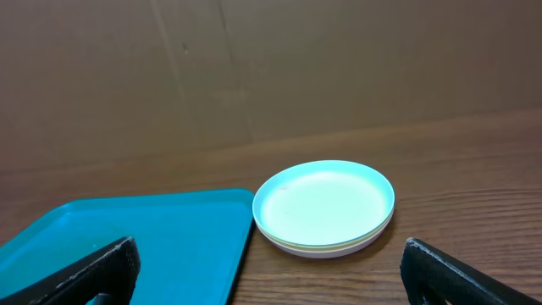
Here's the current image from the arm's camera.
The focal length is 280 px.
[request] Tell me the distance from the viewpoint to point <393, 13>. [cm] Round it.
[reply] Somewhere near 50 cm.
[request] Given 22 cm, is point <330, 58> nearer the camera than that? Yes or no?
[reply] No
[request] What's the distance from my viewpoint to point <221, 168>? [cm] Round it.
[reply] It's roughly 56 cm from the lens.
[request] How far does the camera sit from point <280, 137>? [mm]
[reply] Around 638 mm.
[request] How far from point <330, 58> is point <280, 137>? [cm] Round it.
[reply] Estimated: 20 cm.
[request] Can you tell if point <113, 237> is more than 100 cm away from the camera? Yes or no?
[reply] No
